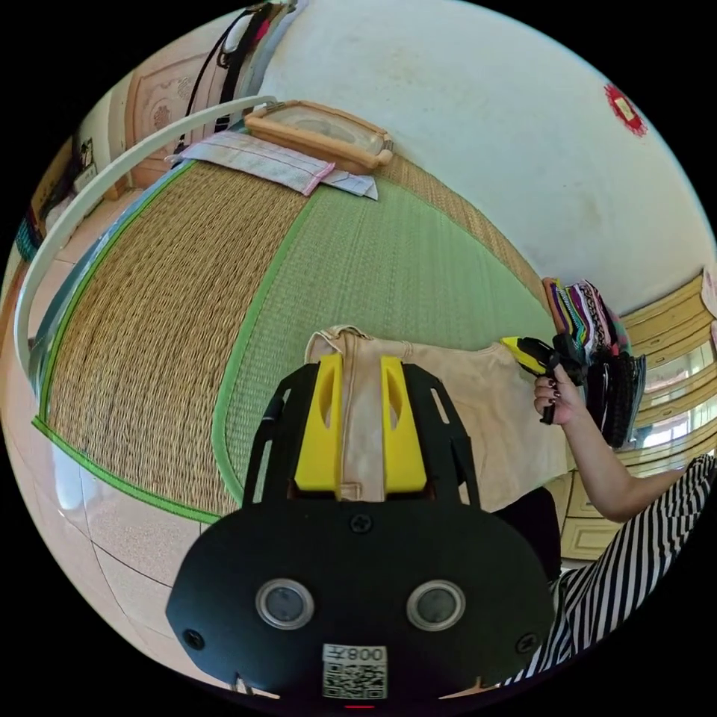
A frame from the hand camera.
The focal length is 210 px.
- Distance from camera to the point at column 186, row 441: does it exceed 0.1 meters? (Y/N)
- Y
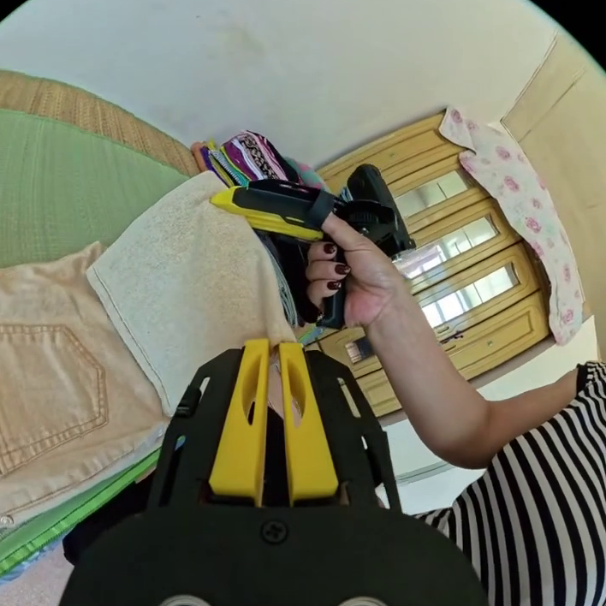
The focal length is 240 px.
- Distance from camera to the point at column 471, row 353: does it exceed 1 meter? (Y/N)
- Y
